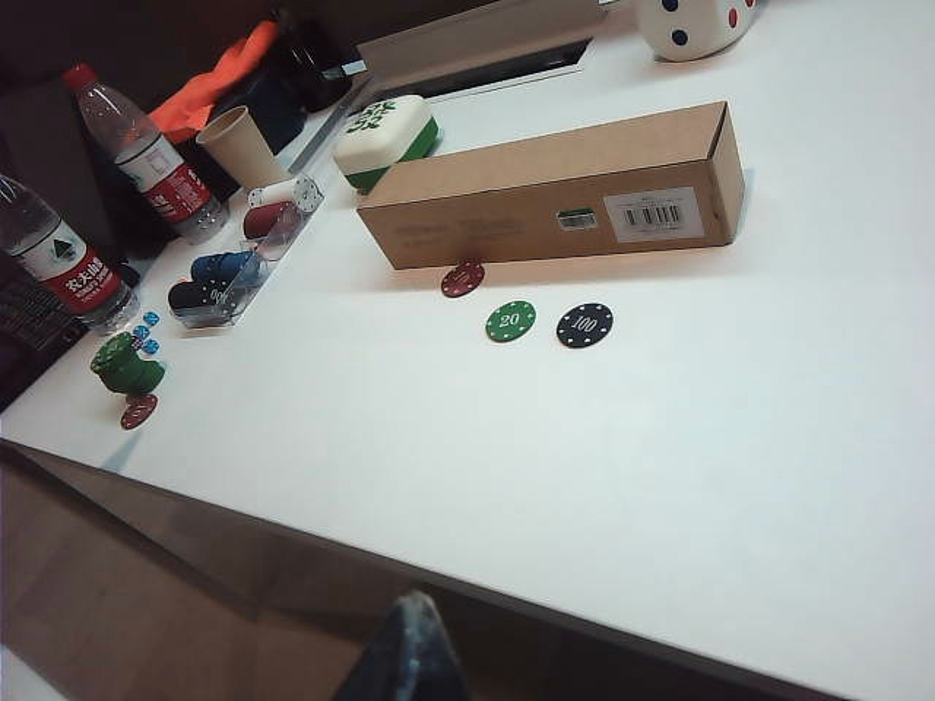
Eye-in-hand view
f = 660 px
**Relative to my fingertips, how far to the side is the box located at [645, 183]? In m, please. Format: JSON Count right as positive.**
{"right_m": 0.109}

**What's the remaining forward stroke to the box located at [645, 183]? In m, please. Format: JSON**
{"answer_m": 0.356}

